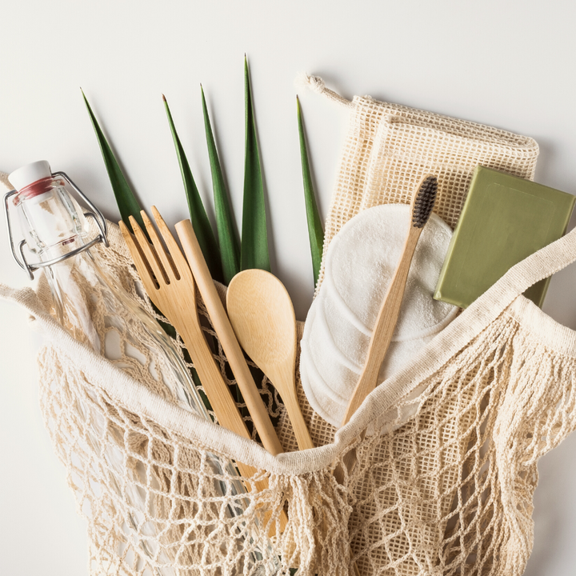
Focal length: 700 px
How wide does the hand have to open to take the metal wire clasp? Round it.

The metal wire clasp has a width of 6 centimetres.

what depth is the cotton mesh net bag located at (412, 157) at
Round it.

Relative to the camera, the cotton mesh net bag located at (412, 157) sits at a depth of 40 centimetres.

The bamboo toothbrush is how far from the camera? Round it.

The estimated depth of the bamboo toothbrush from the camera is 39 centimetres.

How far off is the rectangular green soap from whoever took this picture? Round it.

The depth of the rectangular green soap is 38 centimetres.

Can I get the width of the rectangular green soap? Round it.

The span of the rectangular green soap from edge to edge is 6 centimetres.

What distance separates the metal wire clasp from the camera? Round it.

The picture puts the metal wire clasp at a depth of 37 centimetres.

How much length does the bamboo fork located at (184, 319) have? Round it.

End to end, the bamboo fork located at (184, 319) spans about 21 centimetres.

